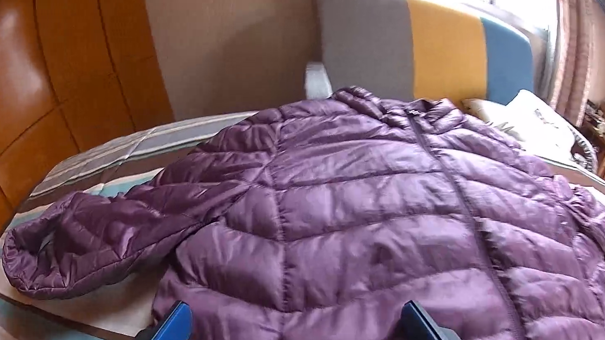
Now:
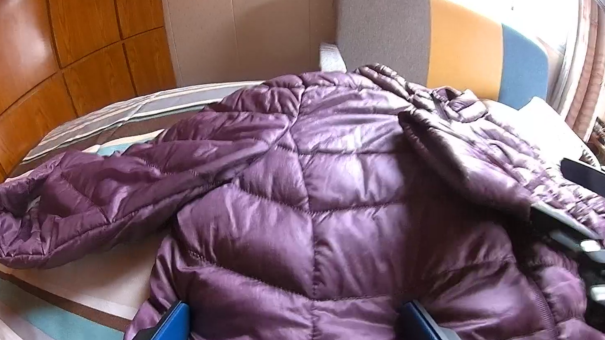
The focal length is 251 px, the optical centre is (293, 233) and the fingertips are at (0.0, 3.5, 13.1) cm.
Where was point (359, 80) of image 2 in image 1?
[334, 106]
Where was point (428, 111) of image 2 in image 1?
[401, 128]
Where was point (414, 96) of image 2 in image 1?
[388, 115]
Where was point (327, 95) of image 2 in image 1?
[302, 127]
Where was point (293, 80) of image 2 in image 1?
[272, 114]
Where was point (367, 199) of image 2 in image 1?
[333, 224]
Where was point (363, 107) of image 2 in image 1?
[336, 134]
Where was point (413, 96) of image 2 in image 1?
[386, 115]
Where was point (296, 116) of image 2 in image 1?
[275, 152]
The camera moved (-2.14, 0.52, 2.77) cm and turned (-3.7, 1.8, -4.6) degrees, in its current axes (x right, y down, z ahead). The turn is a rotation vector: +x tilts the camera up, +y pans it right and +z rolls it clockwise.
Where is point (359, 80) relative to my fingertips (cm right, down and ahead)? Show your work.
Same point in image 1: (334, 106)
Lens distortion: too large to triangulate
Estimated depth ≈ 24.4 cm
Right of the camera ≈ 7.6 cm
Down from the camera ≈ -17.7 cm
From the fingertips = (right, down, depth) - fingertips = (7.6, -17.7, 24.4) - (0.0, 3.5, 13.1) = (7.6, -21.2, 11.3) cm
Between the fingers? no
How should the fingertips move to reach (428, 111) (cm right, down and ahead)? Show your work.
Same point in image 1: (401, 128)
Lens distortion: too large to triangulate
Estimated depth ≈ 22.5 cm
Right of the camera ≈ 14.9 cm
Down from the camera ≈ -13.5 cm
From the fingertips = (right, down, depth) - fingertips = (14.9, -13.5, 22.5) - (0.0, 3.5, 13.1) = (14.9, -17.0, 9.4) cm
Between the fingers? no
